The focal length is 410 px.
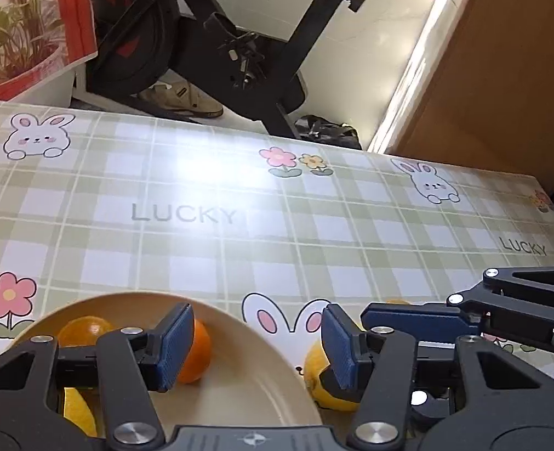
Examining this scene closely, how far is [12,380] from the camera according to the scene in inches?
2.94

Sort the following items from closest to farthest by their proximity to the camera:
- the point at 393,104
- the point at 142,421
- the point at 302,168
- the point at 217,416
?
1. the point at 142,421
2. the point at 217,416
3. the point at 302,168
4. the point at 393,104

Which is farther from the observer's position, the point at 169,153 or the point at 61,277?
the point at 169,153

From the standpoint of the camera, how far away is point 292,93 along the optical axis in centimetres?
105.3

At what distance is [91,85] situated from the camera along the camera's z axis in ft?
3.685

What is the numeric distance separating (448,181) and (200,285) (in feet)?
1.211

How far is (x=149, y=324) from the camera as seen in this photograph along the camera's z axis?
0.240 meters

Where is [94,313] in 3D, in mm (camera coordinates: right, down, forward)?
(-110, 54, 227)

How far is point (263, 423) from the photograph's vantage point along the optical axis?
0.226 meters

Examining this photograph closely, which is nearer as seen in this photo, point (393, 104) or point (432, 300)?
point (432, 300)

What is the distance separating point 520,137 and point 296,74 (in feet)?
1.970

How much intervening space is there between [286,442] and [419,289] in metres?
0.322

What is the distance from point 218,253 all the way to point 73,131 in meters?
0.208

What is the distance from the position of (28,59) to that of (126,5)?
1.065ft

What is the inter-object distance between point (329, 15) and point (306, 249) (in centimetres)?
73.2

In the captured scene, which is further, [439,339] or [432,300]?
[432,300]

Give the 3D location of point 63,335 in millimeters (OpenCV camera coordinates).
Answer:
(-116, 61, 197)

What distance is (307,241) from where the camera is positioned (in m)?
0.357

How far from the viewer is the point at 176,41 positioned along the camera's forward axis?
1.055 metres

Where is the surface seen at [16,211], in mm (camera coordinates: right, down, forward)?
(-212, -10, 285)

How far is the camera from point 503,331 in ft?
0.480

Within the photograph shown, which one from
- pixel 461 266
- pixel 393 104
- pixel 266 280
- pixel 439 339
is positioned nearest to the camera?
pixel 439 339

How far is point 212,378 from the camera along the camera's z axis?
238mm
